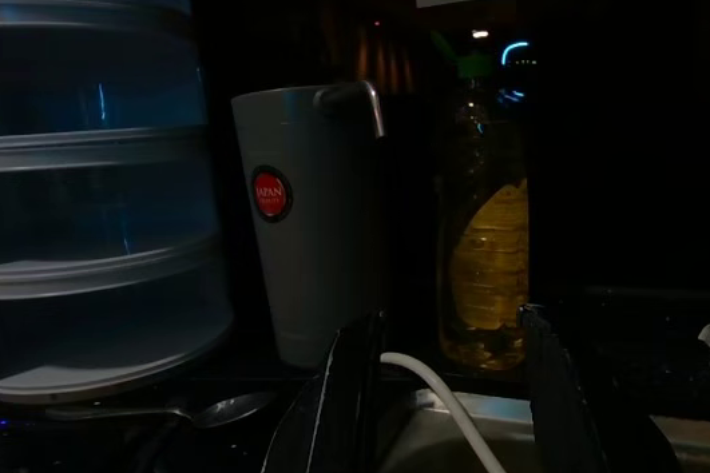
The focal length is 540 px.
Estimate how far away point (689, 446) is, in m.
0.379
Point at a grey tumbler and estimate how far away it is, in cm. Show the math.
Pixel: (309, 148)
Edges: (256, 234), (380, 213)
Apparent span = sqrt((380 - 256)^2 + (234 - 213)^2) = 126 px
Physical span ≈ 10.5 cm
Distance from the camera = focal length * physical span / apparent span = 540 * 10.5 / 126 = 45.0 cm
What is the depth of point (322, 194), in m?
0.423
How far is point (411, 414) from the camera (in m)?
0.436
